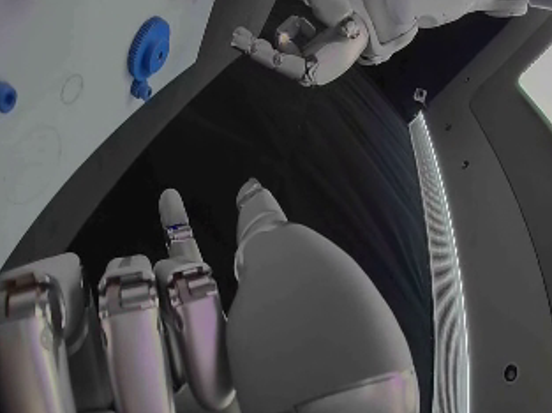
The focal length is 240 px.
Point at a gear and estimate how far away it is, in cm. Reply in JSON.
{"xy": [149, 45], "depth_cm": 20.2}
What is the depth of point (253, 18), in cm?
51.9
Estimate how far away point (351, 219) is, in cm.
111.8
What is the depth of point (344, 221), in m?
1.08
